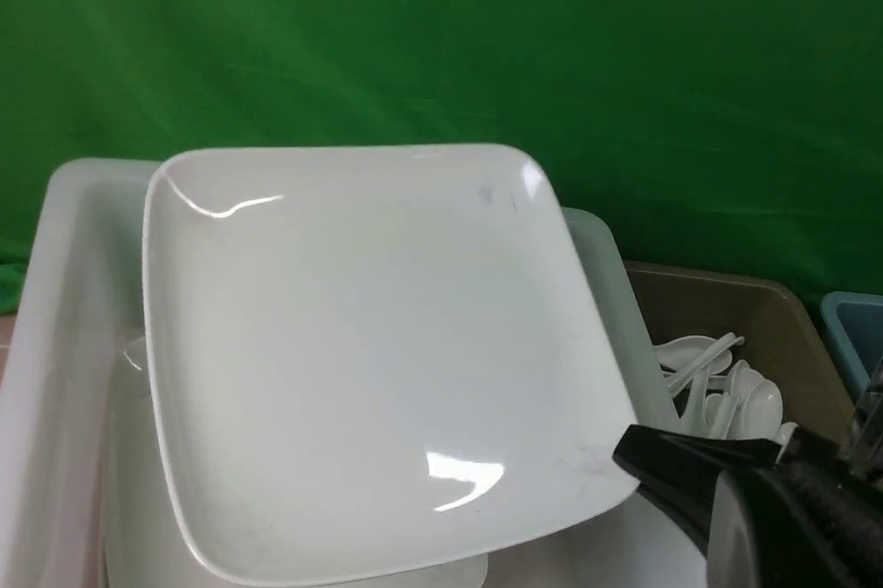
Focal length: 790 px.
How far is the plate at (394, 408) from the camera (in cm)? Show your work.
True size ≈ 23.3 cm
Edges: (151, 382), (601, 324)
Size in pixels = √((601 - 151)² + (382 - 324)²) = 454 px
Distance from the camera = focal length × true size / size in pixels = 790 × 23.3 / 454 = 40.5 cm
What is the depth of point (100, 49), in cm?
50.2
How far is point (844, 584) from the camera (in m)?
0.089
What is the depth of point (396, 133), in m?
0.569
